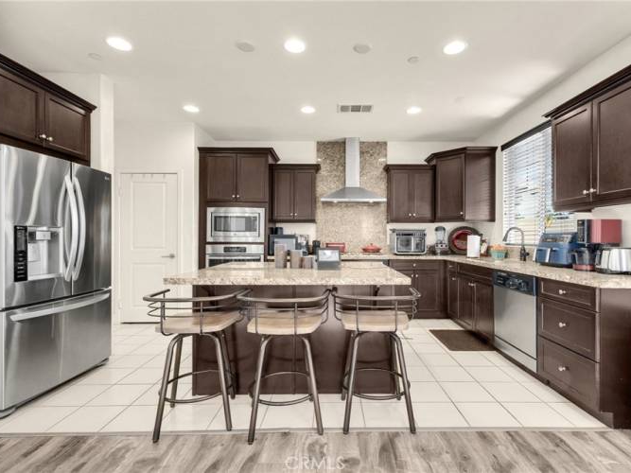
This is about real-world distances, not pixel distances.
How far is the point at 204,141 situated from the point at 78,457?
4.19 metres

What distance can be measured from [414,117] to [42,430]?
4.64 m

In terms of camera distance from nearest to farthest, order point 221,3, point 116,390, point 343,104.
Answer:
1. point 221,3
2. point 116,390
3. point 343,104

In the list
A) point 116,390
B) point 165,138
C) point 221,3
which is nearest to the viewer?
point 221,3

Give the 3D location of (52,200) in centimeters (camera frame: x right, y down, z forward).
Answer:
(-195, -27, 257)

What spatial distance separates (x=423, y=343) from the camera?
12.1ft

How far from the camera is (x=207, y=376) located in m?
2.53

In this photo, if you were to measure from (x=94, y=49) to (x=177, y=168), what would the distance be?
6.29 ft

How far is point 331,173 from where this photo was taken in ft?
18.0

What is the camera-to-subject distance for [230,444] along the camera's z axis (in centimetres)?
196

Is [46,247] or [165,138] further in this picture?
[165,138]

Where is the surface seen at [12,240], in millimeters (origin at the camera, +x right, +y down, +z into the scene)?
(-2013, 28, 2317)

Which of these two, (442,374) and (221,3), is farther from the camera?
(442,374)

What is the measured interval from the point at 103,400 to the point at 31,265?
1.11m

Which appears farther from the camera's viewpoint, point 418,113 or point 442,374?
point 418,113

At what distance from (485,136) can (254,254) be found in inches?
157

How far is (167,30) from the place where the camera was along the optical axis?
2579 mm

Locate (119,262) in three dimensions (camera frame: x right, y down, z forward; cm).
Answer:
(-268, 36, 467)

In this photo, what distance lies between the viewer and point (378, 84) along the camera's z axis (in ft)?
10.9

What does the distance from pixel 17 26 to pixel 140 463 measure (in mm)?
3218

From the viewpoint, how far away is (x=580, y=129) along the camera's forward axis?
2.56m

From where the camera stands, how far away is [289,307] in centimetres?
242

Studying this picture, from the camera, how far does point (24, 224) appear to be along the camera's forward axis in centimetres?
238
